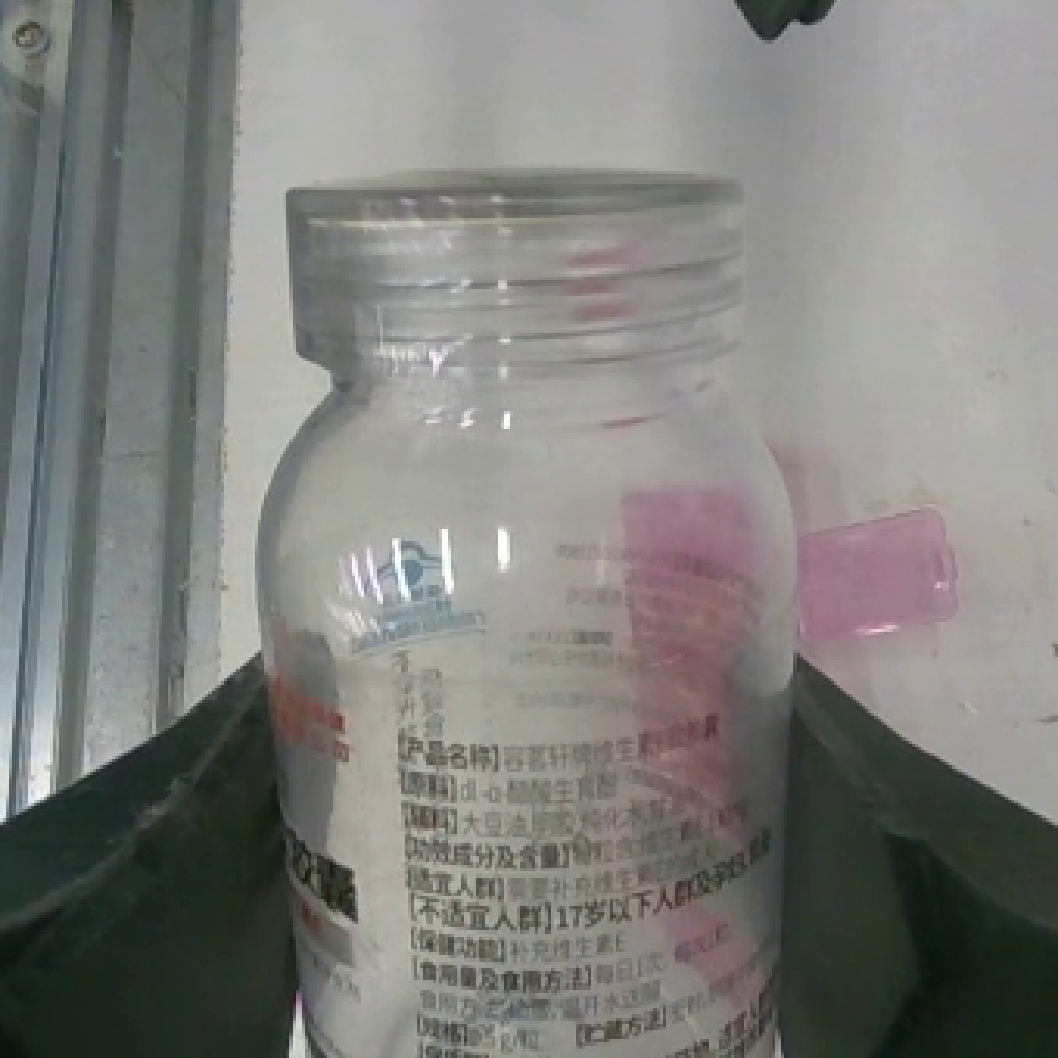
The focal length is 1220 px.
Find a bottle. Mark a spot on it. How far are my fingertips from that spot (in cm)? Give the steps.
Where the fingertips would meet: pixel (540, 669), depth: about 14.9 cm
Bottle: pixel (530, 549), depth: about 9.3 cm
Forward = object depth - fingertip depth = 9.3 - 14.9 = -5.6 cm
Right of the fingertips: about 0.0 cm
Down from the fingertips: about -1.6 cm
Straight-line distance = sqrt(forward^2 + right^2 + down^2) = sqrt((-5.6)^2 + 0.0^2 + (-1.6)^2) = 5.8 cm
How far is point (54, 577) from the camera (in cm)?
36.5
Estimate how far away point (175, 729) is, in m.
0.112
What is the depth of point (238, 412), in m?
0.368
